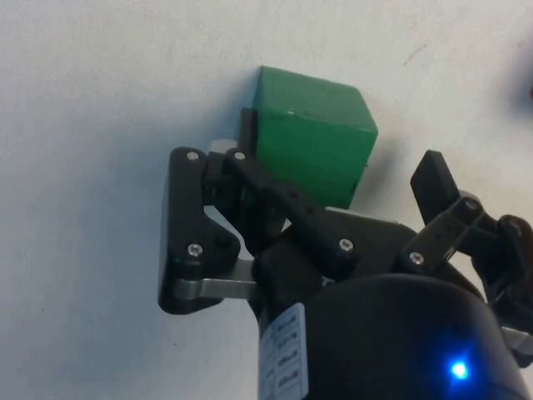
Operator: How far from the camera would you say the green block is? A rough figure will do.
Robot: 8 inches
